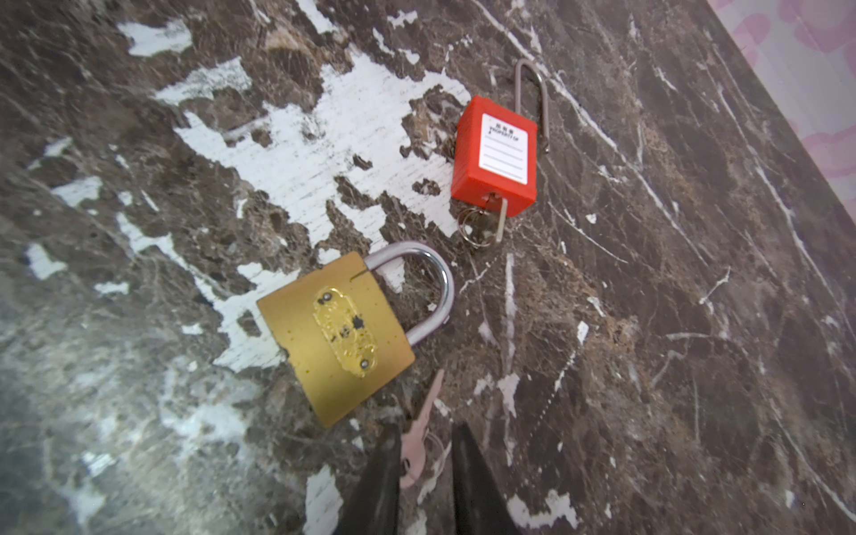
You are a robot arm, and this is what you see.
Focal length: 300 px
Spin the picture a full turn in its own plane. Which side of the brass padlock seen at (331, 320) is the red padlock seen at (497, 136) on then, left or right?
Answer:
right
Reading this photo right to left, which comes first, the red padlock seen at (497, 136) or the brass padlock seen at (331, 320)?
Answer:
the red padlock
